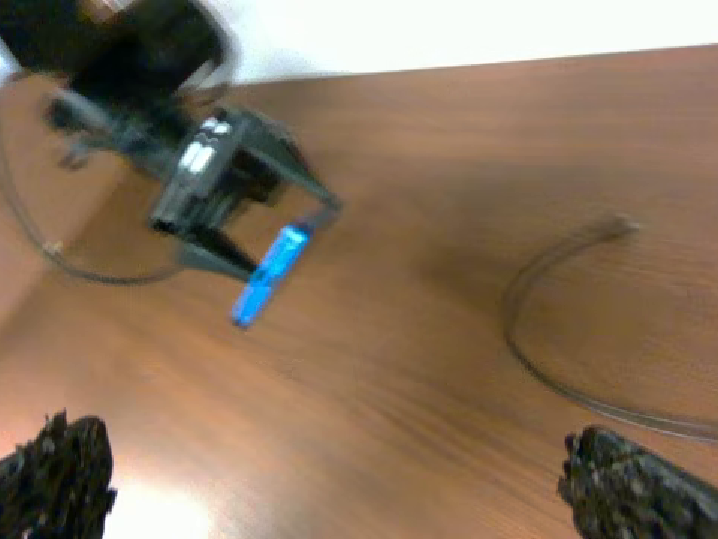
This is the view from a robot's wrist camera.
Along the optical axis, the spot at <48, 134> is offset behind the spot at <150, 479> by 37.6cm.
The picture puts the spot at <220, 208> at a depth of 37.7cm.
The distance from the camera to the spot at <679, 77> comes out to 42.6cm.
The distance separating the spot at <679, 77> and the spot at <220, 208> is roughly 40.9cm.
The camera sees the spot at <506, 175> at a depth of 46.1cm.
From the lens, the spot at <691, 168> is about 37.4cm away.
The depth of the spot at <521, 312> is 37.8cm.
Measured in 3D, the distance from the spot at <521, 312> to the spot at <150, 479> is 38.4cm.
